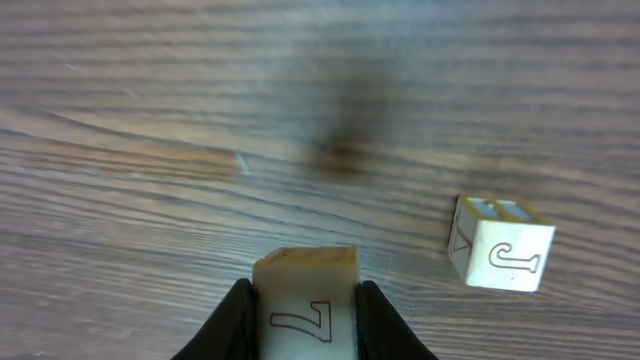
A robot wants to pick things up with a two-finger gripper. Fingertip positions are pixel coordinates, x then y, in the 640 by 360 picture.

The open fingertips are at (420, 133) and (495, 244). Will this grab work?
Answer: No

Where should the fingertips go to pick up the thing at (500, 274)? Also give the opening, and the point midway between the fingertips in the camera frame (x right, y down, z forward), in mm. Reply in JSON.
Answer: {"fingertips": [[465, 299], [509, 150]], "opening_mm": 77, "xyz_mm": [79, 24, 151]}

